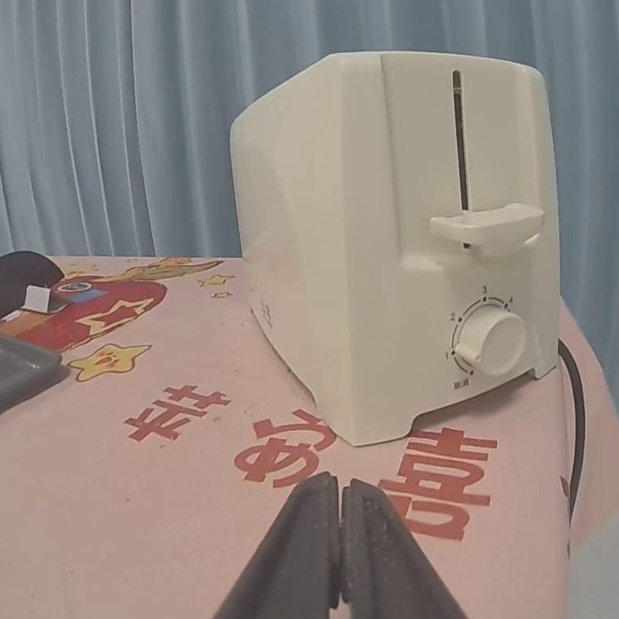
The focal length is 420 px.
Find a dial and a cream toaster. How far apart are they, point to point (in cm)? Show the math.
Dial: pixel (492, 339), depth ≈ 16.7 cm
Cream toaster: pixel (395, 180), depth ≈ 15.6 cm
Gap across the image ≈ 7.6 cm
Depth gap = 16.7 − 15.6 = 1.1 cm
Distance = √(gap across the image² + depth gap²) = √(7.6² + 1.1²) = 7.7 cm
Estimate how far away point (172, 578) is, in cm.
11.3
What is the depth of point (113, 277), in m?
0.539
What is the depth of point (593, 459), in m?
0.312
